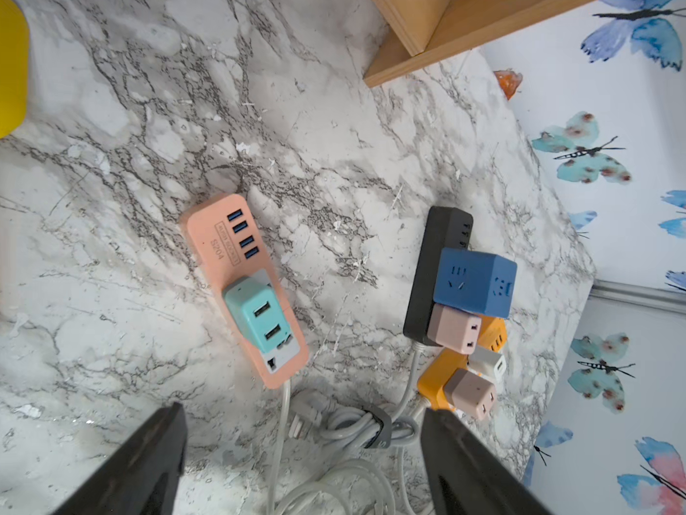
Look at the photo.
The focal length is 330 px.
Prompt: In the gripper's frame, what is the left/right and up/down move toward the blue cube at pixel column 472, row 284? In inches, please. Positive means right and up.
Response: [7, -4]

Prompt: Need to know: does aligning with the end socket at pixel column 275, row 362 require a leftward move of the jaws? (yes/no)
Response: yes

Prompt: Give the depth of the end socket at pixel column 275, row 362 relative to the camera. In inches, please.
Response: 11

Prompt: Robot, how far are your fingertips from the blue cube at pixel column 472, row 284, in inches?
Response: 12

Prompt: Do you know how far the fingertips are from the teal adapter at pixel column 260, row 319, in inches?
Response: 5

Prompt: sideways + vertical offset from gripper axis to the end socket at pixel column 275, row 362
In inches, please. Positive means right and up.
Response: [-1, -5]

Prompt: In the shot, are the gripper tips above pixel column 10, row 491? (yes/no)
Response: yes

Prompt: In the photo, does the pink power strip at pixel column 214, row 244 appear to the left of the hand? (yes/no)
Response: yes

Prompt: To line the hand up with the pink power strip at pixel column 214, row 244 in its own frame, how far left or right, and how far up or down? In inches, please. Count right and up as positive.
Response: [-3, -1]

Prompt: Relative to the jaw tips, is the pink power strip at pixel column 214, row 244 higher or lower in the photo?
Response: higher

